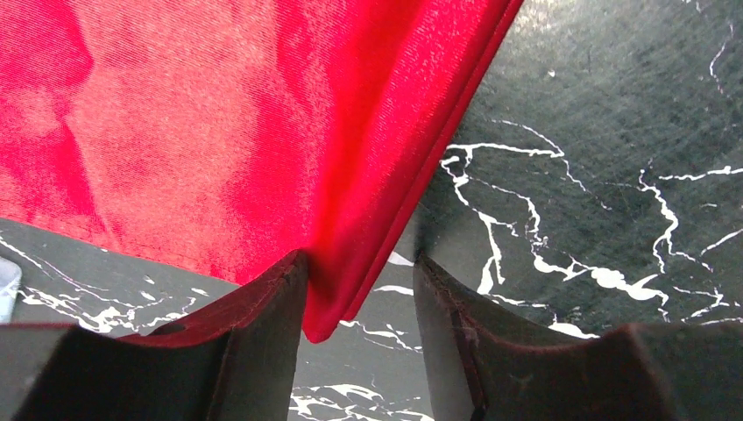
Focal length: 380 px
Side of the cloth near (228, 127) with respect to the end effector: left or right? I'm going with left.
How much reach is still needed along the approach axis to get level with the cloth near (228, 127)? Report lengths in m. Roughly 0.017 m ahead of the tips.
